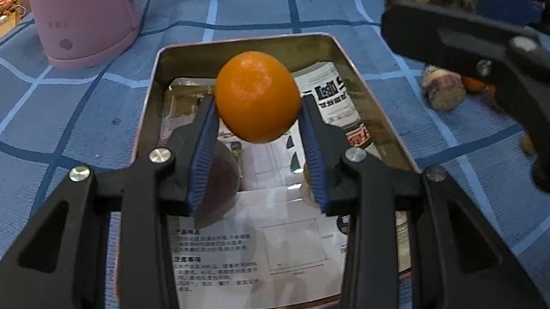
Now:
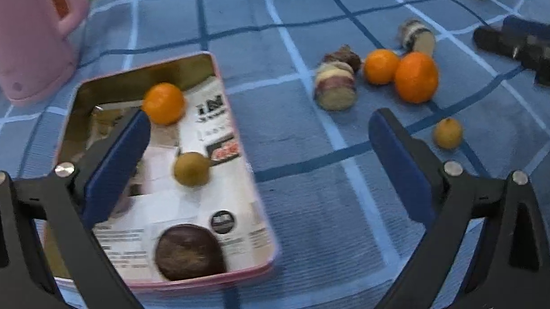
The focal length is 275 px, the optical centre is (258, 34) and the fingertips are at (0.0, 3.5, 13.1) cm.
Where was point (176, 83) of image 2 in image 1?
[283, 63]
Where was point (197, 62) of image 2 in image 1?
[307, 44]
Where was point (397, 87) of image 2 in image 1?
[490, 95]
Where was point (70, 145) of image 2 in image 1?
[149, 122]
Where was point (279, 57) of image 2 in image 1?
[379, 54]
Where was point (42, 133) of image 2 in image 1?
[95, 102]
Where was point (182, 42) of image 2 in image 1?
[270, 25]
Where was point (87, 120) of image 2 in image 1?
[163, 94]
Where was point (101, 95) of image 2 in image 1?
[184, 66]
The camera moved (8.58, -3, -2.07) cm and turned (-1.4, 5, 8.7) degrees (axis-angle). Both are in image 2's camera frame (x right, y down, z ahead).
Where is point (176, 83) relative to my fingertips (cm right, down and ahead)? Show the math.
In image 1: (283, 63)
Lens distortion: small
Corrected for the turn = (283, 63) rotated by (1.4, -5, -8.7) degrees = (263, 54)
Disparity in x = 263 - 176 = 87 px
Pixels from centre = 263 - 258 = 5 px
Depth = (focal length · move right - pixels from centre · move ahead) / disparity = (275 · 8.58 - 5 · (-2.07)) / 87 = (2359.5 - (-10.35)) / 87 = 2369.85 / 87 = 27.2 cm
Right of the camera ≈ -8.6 cm
Down from the camera ≈ 5.1 cm
From the fingertips = (right, down, depth) - fingertips = (-8.6, 5.1, 27.2) - (0.0, 3.5, 13.1) = (-8.6, 1.6, 14.1) cm
Between the fingers? no
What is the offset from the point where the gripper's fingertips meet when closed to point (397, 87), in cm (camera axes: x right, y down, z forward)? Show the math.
In image 1: (490, 95)
Lens distortion: too large to triangulate
Depth ≈ 22.8 cm
Right of the camera ≈ 12.8 cm
Down from the camera ≈ 4.9 cm
From the fingertips = (right, down, depth) - fingertips = (12.8, 4.9, 22.8) - (0.0, 3.5, 13.1) = (12.8, 1.4, 9.7) cm
Between the fingers? no
